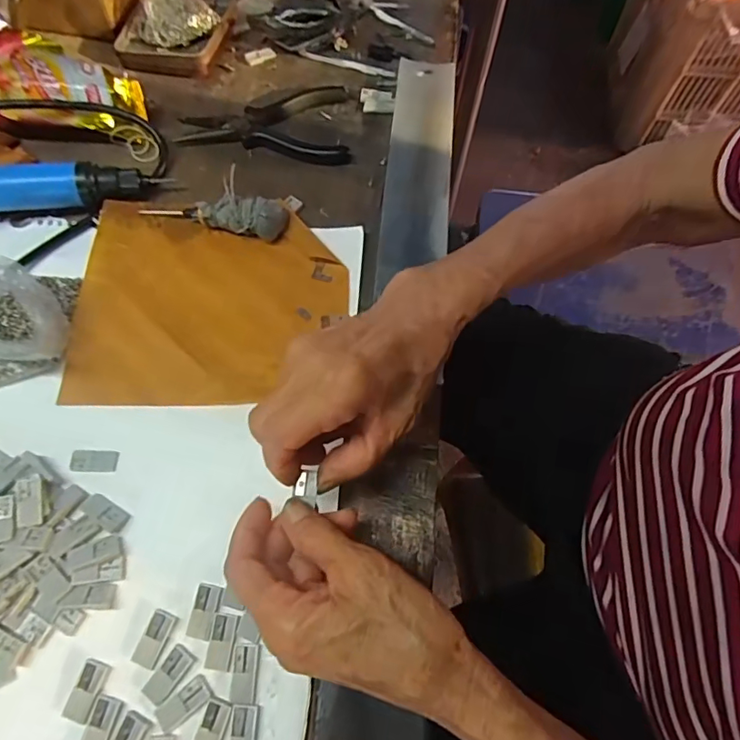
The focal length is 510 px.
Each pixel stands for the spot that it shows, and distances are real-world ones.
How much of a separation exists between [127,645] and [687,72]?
150.5 centimetres

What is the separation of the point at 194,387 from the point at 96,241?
0.511ft

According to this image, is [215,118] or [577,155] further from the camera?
[577,155]

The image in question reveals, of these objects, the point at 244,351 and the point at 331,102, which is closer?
the point at 244,351

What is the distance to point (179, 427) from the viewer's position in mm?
326

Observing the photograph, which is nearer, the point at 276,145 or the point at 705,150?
the point at 705,150

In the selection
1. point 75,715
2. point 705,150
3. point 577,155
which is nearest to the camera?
point 75,715

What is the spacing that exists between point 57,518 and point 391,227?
30.9 cm

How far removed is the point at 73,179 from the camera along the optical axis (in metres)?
0.391

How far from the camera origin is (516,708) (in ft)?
0.661

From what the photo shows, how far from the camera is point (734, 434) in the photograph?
10.90 inches

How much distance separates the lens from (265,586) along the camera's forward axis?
214 mm

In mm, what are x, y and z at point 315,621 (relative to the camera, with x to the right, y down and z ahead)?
(-22, 101, 202)

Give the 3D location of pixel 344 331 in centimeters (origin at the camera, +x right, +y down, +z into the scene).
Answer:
(-1.3, -1.9, 24.7)

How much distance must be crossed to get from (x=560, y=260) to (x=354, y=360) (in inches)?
6.55

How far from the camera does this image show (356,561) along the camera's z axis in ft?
0.699

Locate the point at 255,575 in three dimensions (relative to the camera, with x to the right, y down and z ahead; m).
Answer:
(-0.051, 0.090, 0.219)

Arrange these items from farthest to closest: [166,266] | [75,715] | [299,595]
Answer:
[166,266] → [75,715] → [299,595]

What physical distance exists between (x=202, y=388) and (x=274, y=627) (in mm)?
179

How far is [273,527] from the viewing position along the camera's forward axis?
0.258 metres

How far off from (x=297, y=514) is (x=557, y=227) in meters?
0.220

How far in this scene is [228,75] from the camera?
0.503 meters

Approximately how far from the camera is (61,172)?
1.283 feet
